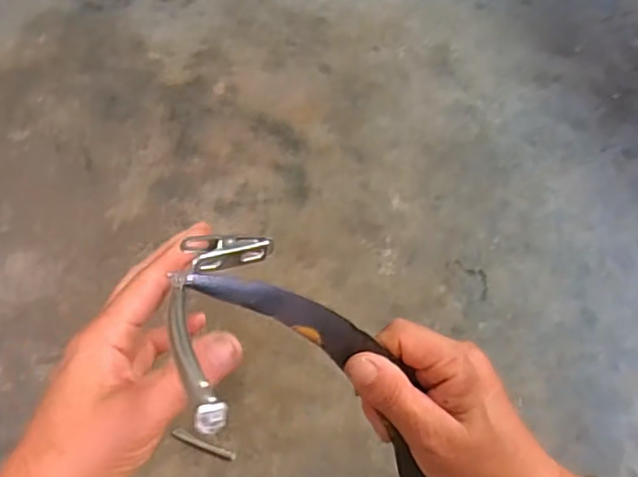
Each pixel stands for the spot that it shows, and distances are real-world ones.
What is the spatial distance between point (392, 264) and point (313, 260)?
0.364 feet

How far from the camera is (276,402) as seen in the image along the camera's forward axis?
2.304ft

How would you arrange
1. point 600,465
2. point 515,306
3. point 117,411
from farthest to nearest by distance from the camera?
1. point 515,306
2. point 600,465
3. point 117,411

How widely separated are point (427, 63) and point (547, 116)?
0.762 ft

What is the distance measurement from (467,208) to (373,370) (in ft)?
2.060

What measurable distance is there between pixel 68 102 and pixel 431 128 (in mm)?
599

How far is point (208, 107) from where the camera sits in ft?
3.188

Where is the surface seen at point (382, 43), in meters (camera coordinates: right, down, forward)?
(0.119, -0.363, 1.080)

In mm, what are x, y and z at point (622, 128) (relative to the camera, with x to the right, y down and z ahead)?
(521, -190, 989)

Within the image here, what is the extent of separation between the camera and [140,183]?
2.874 feet

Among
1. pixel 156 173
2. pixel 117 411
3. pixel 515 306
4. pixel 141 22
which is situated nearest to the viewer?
pixel 117 411

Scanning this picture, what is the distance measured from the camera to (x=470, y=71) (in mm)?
1052

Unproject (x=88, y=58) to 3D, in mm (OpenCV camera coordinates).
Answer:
(-398, -311, 1010)

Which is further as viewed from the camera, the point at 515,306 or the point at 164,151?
the point at 164,151

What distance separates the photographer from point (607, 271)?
0.832 metres

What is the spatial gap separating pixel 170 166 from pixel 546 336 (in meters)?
0.596

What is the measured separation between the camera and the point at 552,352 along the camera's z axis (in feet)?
2.484

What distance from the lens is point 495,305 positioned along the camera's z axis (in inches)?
31.00

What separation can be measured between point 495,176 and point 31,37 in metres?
0.837

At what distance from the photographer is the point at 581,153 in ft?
3.160

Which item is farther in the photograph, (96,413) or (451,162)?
(451,162)

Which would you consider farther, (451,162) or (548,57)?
(548,57)

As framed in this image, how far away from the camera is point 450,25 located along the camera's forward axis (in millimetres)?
1120
